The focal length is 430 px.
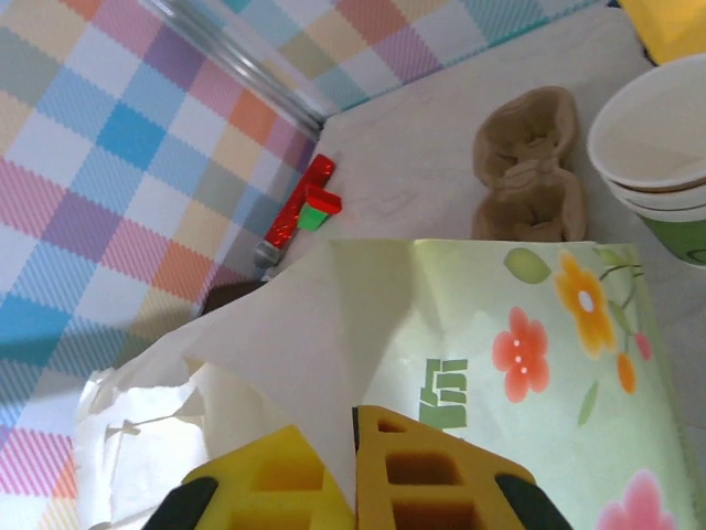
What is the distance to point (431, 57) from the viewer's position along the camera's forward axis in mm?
709

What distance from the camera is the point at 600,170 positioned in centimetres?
26.2

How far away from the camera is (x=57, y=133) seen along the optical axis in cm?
66.0

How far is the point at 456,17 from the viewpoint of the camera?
628 millimetres

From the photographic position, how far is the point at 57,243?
0.658 meters

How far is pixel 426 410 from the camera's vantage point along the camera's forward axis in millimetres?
127

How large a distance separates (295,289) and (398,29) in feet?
2.302

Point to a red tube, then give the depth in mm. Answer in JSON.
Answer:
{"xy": [291, 216], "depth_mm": 772}

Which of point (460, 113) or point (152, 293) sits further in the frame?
point (152, 293)

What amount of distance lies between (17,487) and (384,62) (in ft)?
2.868

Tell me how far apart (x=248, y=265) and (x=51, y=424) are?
414 mm

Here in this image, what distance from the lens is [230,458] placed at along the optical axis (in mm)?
68

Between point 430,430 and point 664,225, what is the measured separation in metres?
0.279

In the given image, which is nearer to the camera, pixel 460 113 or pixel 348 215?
pixel 460 113

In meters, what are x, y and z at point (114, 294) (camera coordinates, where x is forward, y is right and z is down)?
(0.708, -0.384, 0.045)

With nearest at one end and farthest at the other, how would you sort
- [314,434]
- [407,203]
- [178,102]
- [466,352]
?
[314,434]
[466,352]
[407,203]
[178,102]

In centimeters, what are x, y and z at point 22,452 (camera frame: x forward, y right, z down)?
(62.4, -47.2, 26.9)

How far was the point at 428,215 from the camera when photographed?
56.7 centimetres
